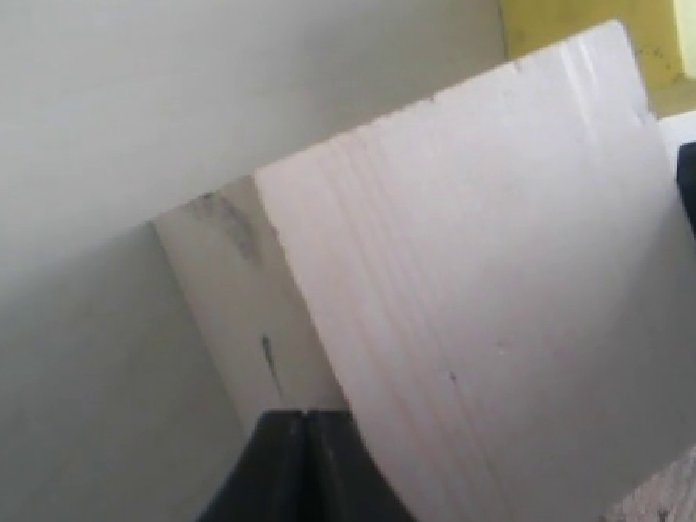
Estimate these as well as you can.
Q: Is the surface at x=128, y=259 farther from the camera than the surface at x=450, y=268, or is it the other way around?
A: surface at x=128, y=259
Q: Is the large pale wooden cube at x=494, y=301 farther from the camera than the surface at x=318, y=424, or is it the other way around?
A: large pale wooden cube at x=494, y=301
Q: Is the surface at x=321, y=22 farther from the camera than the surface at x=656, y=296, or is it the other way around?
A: surface at x=321, y=22
